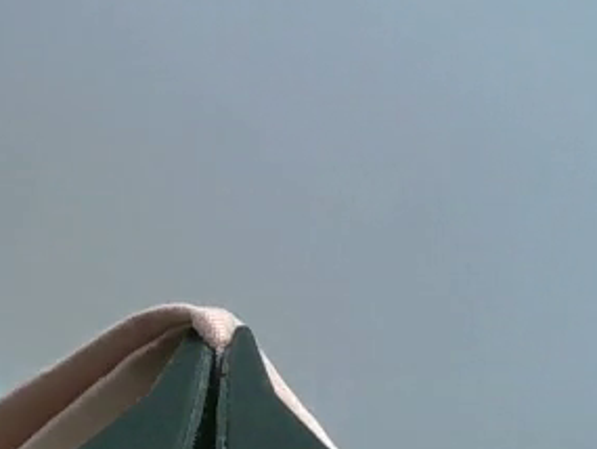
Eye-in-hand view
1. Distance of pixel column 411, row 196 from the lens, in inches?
31.4 in.
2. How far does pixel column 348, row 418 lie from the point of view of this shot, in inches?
36.1 in.
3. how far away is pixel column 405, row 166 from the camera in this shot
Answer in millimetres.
783 mm.
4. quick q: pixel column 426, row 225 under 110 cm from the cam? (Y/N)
Y.
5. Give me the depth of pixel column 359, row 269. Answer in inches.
32.8 in.
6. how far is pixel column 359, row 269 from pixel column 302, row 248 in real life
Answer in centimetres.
6.2 cm.
